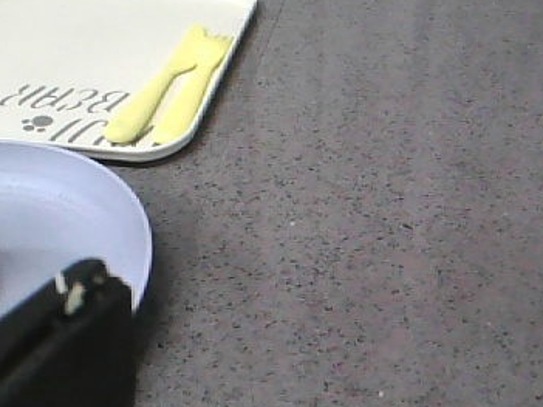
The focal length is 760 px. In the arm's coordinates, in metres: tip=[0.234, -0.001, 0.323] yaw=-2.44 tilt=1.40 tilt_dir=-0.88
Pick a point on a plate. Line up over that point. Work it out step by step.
Plate: at (45, 208)
Where the gripper would land: below the picture
Offset right in the picture ~ -0.183 m
Offset up in the picture ~ 0.261 m
Picture right, in the arm's axes = (cos(yaw), sin(yaw)) = (cos(-2.44), sin(-2.44)) = (-0.764, -0.645)
Picture up, in the arm's axes = (-sin(yaw), cos(yaw)) = (0.645, -0.764)
Move = offset right * picture right + offset up * picture up = -0.183 * (-0.764, -0.645) + 0.261 * (0.645, -0.764) = (0.308, -0.081) m
Target = tip + move = (0.234, -0.001) + (0.308, -0.081) = (0.542, -0.082) m
Length of the move = sqrt(0.308**2 + (-0.081)**2) = 0.318 m
Already lined up (within 0.02 m)? 0.318 >= 0.02, so no
